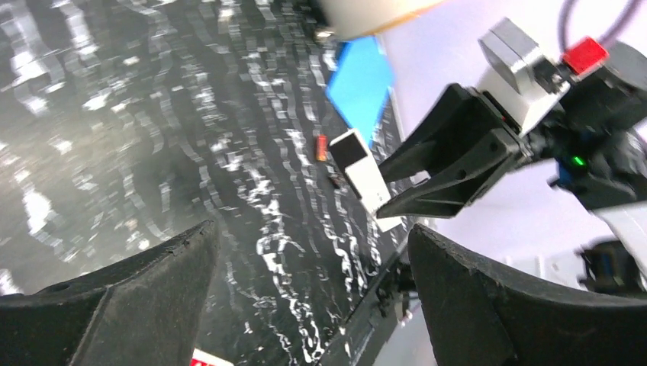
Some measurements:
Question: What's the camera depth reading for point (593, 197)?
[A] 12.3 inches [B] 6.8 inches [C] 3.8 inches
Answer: [A]

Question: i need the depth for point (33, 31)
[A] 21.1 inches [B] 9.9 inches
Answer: [B]

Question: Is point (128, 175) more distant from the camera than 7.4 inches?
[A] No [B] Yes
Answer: [B]

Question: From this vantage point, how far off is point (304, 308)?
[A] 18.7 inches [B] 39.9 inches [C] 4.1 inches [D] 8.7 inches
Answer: [A]

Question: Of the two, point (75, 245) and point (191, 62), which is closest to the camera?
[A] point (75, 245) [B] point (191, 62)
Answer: [A]

